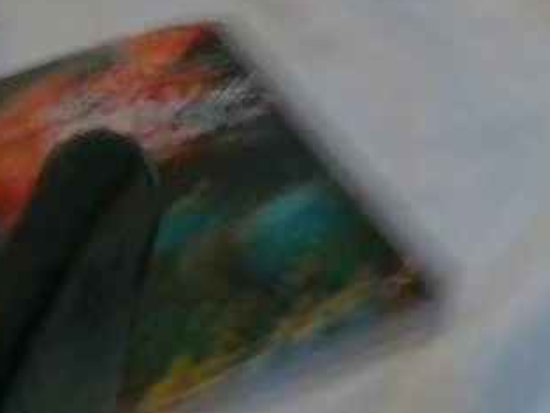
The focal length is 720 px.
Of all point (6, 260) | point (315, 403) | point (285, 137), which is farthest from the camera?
point (285, 137)

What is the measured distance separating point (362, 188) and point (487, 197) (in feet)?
0.131

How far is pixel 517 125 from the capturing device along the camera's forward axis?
0.256m

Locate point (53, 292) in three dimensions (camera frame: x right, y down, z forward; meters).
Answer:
(-0.021, 0.008, 0.069)

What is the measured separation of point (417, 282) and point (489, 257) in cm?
2.5

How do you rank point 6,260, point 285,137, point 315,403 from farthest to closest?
point 285,137, point 315,403, point 6,260

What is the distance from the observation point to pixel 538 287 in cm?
19.5

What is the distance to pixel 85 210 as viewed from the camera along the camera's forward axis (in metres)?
0.081

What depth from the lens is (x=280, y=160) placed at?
0.241 metres

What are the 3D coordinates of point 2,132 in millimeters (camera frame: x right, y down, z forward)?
(-100, -27, 270)

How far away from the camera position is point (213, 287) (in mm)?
201

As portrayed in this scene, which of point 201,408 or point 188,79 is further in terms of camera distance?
point 188,79

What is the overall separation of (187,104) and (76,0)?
6.01 inches

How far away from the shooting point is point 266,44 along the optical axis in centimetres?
32.4

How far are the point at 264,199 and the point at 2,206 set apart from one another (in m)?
0.084

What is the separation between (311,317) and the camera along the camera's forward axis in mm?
191

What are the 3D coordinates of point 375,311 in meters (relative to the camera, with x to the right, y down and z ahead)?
(0.027, 0.028, 0.191)

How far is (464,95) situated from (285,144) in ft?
0.257

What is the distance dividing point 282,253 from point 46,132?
0.112 meters

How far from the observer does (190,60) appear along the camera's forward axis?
0.983 ft

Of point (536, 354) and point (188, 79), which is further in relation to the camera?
point (188, 79)

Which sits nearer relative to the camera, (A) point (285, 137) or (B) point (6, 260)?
(B) point (6, 260)

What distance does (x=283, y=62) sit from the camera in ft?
1.010
